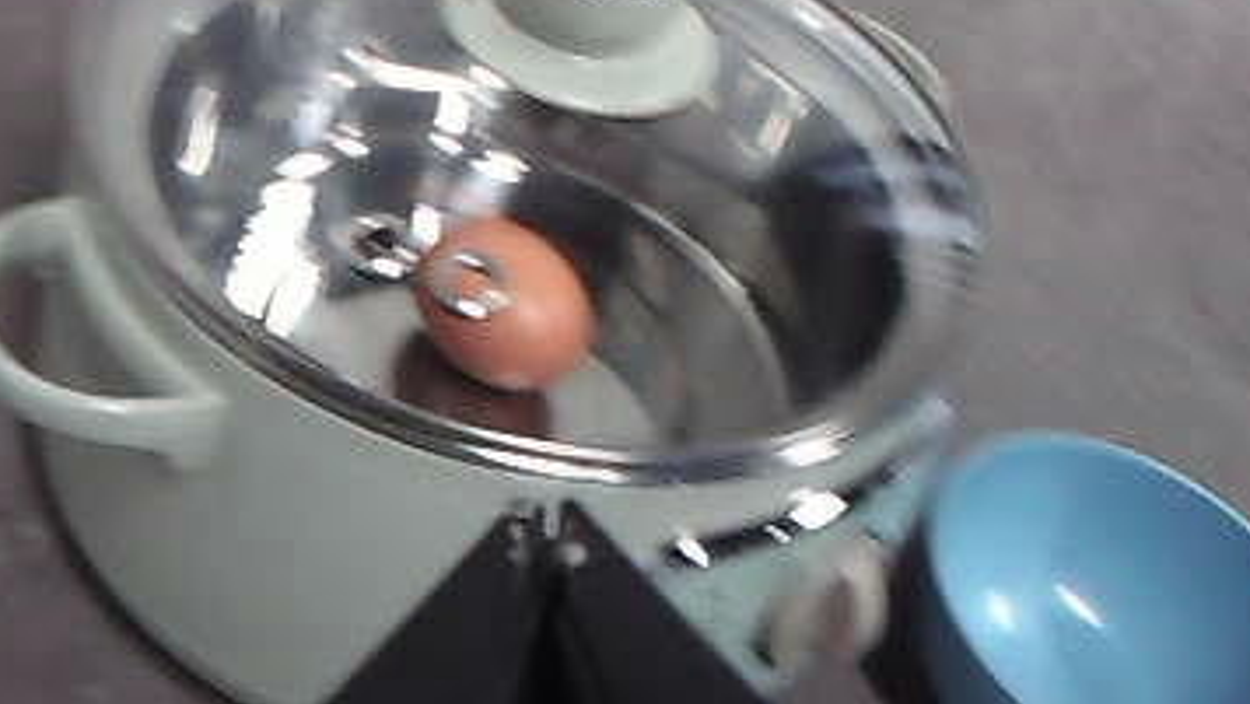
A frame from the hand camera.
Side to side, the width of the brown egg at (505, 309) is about 5.2 centimetres.
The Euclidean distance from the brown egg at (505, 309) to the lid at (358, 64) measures 8.8 centimetres.
